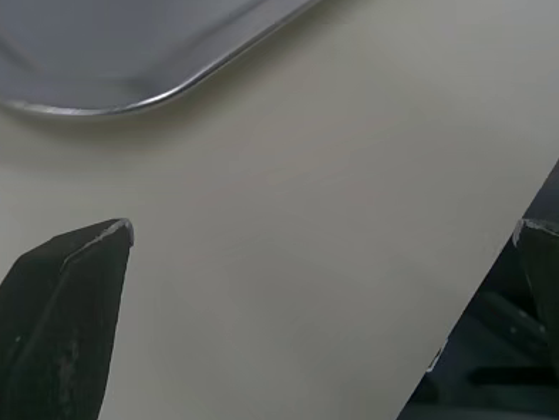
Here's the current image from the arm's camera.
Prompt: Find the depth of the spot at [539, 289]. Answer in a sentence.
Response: It's 3.7 inches away.

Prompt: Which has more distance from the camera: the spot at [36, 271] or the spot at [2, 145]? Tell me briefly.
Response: The spot at [2, 145].

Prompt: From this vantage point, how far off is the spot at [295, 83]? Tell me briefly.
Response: 7.8 inches.

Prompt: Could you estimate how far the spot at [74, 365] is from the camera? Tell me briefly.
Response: 2.9 inches.

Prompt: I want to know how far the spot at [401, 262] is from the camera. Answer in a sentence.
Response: I'd say 6.9 inches.

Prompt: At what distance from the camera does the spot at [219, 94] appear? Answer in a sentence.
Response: That's 7.4 inches.

